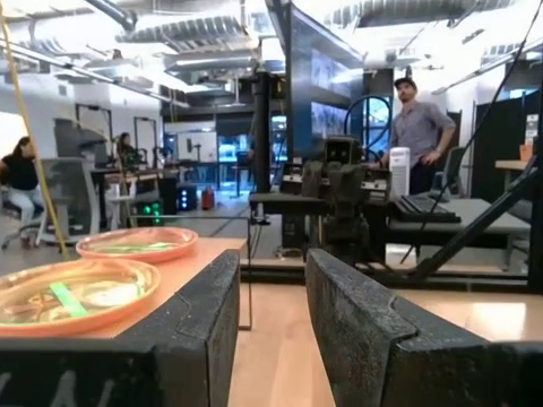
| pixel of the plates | x=62, y=296 |
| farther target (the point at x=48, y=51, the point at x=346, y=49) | point at x=48, y=51 |
